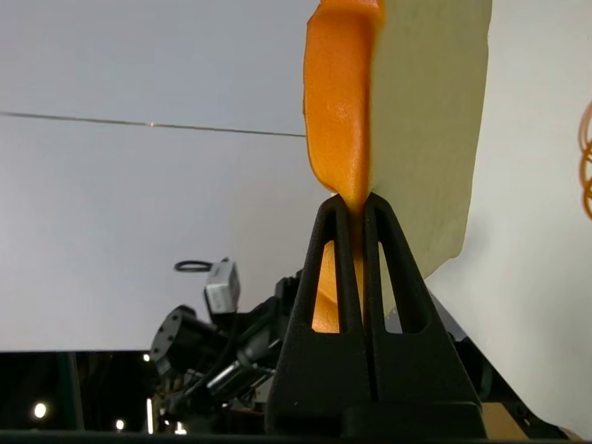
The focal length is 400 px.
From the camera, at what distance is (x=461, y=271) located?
0.510 m

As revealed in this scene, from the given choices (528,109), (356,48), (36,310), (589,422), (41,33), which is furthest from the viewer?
(36,310)

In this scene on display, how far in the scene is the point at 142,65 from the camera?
58.2 cm

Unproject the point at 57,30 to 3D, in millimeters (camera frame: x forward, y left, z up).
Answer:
(554, 321, 259)

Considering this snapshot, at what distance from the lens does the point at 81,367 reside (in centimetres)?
261.6

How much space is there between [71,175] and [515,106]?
2.013 ft

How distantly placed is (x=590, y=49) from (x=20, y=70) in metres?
0.673

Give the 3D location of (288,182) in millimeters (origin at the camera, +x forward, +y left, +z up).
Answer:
(665, 11, 66)

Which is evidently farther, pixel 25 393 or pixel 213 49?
pixel 25 393

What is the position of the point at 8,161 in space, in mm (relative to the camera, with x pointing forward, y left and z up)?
(606, 421, 89)

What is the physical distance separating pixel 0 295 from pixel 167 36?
0.503 meters

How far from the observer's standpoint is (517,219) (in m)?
0.404

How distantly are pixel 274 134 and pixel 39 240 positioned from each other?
0.411 meters

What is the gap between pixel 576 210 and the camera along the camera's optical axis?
0.328 metres

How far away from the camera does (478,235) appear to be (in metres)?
0.475

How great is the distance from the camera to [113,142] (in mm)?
612

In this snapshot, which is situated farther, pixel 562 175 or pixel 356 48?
pixel 562 175

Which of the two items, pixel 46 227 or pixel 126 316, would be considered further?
pixel 126 316

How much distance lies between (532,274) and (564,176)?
3.91 inches

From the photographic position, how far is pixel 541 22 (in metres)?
0.382

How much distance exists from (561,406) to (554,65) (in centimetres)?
30.9

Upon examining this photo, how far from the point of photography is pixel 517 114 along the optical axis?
41.1 cm

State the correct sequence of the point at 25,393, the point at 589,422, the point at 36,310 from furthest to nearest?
1. the point at 25,393
2. the point at 36,310
3. the point at 589,422
